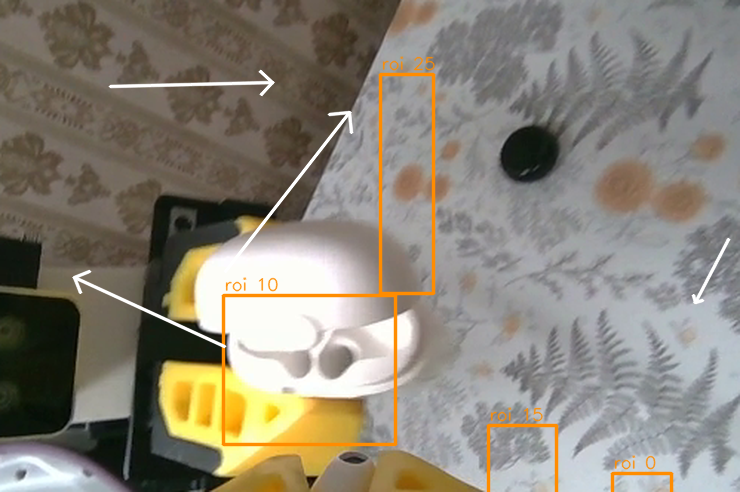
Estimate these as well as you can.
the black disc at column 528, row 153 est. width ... 1.8 inches
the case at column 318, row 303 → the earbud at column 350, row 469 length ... 1.2 inches
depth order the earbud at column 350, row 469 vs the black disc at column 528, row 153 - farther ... the black disc
